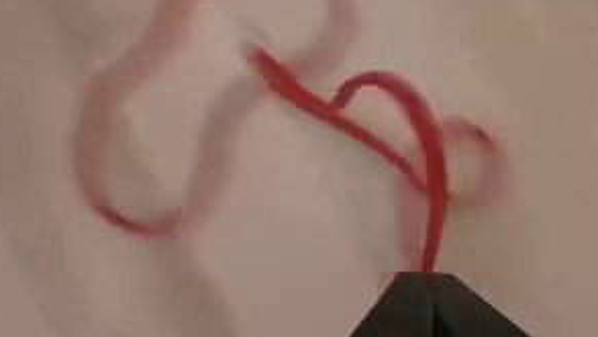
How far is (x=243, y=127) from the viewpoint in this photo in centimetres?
18.8

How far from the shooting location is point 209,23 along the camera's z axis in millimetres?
192

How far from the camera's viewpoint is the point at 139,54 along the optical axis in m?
0.198

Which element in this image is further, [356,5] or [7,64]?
[7,64]

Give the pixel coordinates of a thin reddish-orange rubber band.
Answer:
[376, 121]

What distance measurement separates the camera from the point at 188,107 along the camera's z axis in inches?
7.58

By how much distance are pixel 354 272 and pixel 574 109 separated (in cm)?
7.2

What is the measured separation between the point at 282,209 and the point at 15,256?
3.32 inches

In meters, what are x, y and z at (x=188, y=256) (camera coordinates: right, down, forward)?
(-0.030, 0.025, 0.191)

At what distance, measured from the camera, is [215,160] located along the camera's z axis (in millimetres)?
190

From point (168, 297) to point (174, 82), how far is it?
0.061 meters

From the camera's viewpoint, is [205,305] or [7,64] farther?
[7,64]

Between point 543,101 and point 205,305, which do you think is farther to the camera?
point 205,305

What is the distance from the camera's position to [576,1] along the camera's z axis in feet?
0.538

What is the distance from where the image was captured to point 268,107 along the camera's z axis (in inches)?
7.32

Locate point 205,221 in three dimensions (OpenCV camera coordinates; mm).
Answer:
(-26, 15, 190)

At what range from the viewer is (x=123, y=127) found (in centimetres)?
19.8

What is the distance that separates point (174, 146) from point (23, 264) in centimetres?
5.9
